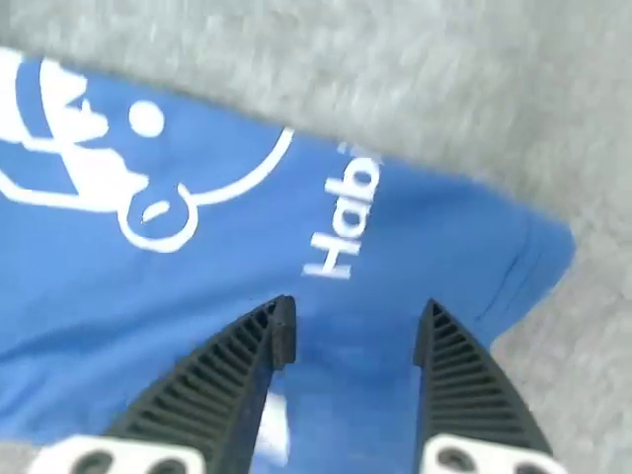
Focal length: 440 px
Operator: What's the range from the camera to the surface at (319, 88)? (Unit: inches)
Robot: Roughly 6.8 inches
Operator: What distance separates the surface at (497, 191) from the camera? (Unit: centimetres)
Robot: Roughly 18.5 centimetres
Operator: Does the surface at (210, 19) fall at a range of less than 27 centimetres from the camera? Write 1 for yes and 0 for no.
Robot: 1
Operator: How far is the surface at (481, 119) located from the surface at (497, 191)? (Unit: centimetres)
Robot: Roughly 3.0 centimetres
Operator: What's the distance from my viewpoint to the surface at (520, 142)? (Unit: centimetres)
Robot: Roughly 18.4 centimetres
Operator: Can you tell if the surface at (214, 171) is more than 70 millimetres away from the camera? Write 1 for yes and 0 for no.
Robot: 1
